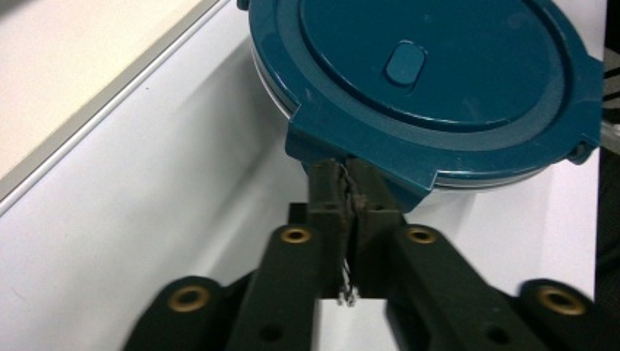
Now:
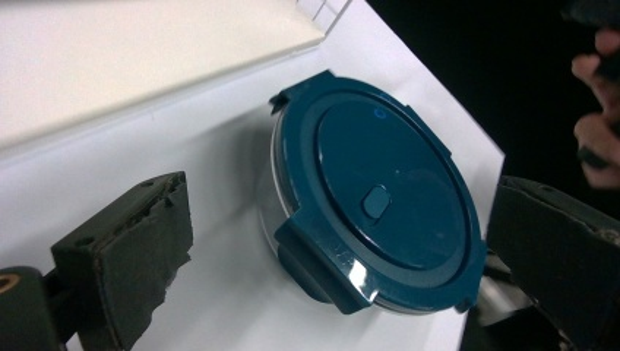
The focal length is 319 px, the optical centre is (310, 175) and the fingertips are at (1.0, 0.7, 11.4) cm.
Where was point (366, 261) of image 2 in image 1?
[411, 140]
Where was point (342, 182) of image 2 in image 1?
[351, 56]
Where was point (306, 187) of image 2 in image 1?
[301, 81]
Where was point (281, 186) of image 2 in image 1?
[275, 94]
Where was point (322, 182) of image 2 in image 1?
[321, 65]
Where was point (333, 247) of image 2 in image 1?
[356, 138]
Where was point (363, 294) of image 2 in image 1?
[416, 182]
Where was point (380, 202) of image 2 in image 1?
[411, 61]
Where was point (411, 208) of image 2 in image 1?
[462, 53]
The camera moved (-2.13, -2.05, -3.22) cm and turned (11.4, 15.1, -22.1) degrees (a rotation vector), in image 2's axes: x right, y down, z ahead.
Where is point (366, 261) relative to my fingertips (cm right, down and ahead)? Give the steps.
Same point in image 1: (411, 140)
Lens distortion: small
Corrected for the turn = (411, 140) rotated by (-11.4, -15.1, 22.1) degrees = (319, 226)
Shift in x = 319 - 366 = -47 px
Pixels from centre = 319 - 310 = 9 px
Depth = (focal length · move right - pixels from centre · move ahead) / shift = (319 · (-2.13) - 9 · (-3.22)) / (-47) = (-679.47 - (-28.98)) / (-47) = -650.49 / (-47) = 13.8 cm
Right of the camera = (x - centre x) · depth / focal length = (366 - 310) · 13.8 / 319 = 2.4 cm
Down from the camera = (y - centre y) · depth / focal length = (261 - 175) · 13.8 / 319 = 3.7 cm
From the fingertips = (right, down, depth) - fingertips = (2.4, 3.7, 13.8) - (1.0, 0.7, 11.4) = (1.4, 3.0, 2.4) cm
Between the fingers? no
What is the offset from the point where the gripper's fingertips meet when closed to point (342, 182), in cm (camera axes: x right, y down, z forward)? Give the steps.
Same point in image 1: (351, 56)
Lens distortion: small
Corrected for the turn = (351, 56) rotated by (-11.4, -15.1, 22.1) degrees = (296, 131)
Shift in y = 131 - 182 = -51 px
Pixels from centre = 131 - 175 = -44 px
Depth = (focal length · move down - pixels from centre · move ahead) / shift = (319 · (-2.05) - (-44) · (-3.22)) / (-51) = (-653.95 - 141.68) / (-51) = -795.63 / (-51) = 15.6 cm
Right of the camera = (x - centre x) · depth / focal length = (342 - 310) · 15.6 / 319 = 1.6 cm
Down from the camera = (y - centre y) · depth / focal length = (182 - 175) · 15.6 / 319 = 0.3 cm
From the fingertips = (right, down, depth) - fingertips = (1.6, 0.3, 15.6) - (1.0, 0.7, 11.4) = (0.6, -0.4, 4.2) cm
Between the fingers? no
